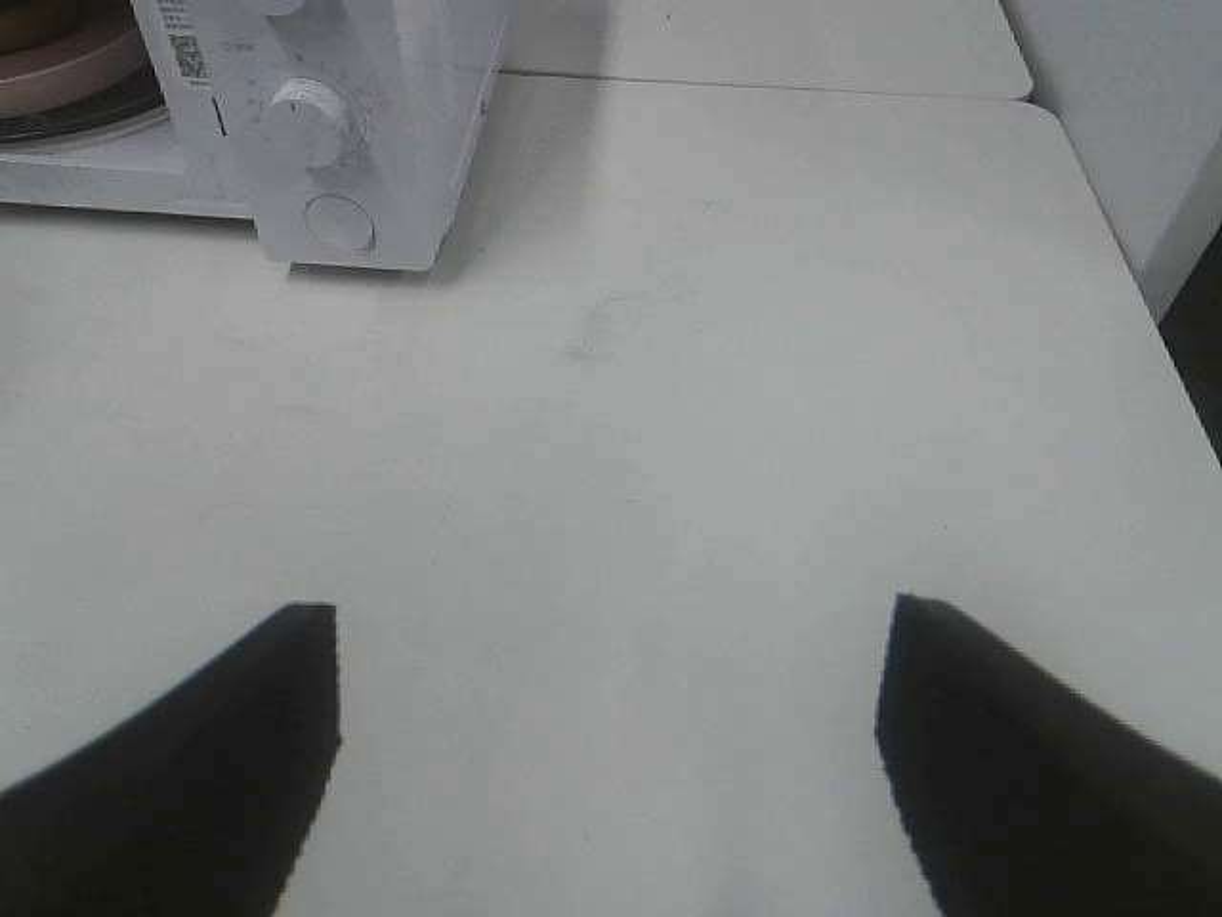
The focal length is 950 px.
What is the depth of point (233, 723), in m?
0.089
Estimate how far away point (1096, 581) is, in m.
0.415
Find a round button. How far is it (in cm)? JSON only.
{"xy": [312, 125], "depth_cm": 44.0}
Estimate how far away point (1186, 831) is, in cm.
6.9
